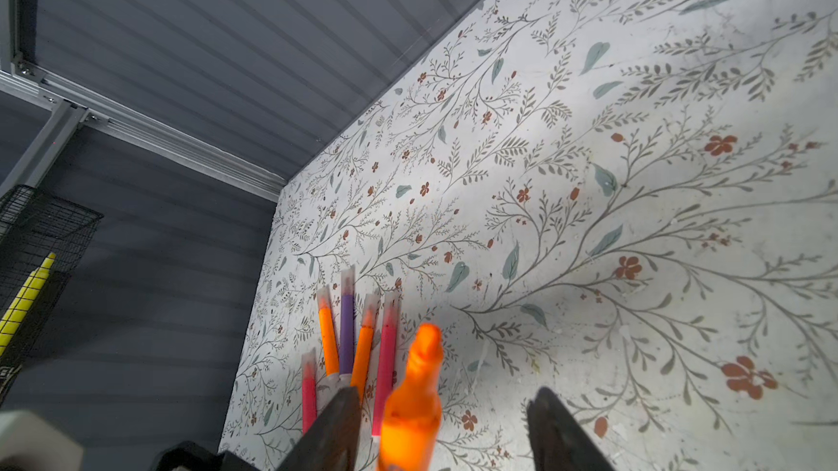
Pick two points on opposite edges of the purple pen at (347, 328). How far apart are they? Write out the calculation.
True size ≈ 12.5 cm
Endpoints: (347, 268), (347, 373)
Size in the image = 373 - 268 = 105 px
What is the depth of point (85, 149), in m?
0.601
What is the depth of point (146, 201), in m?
0.642
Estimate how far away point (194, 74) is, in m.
0.585
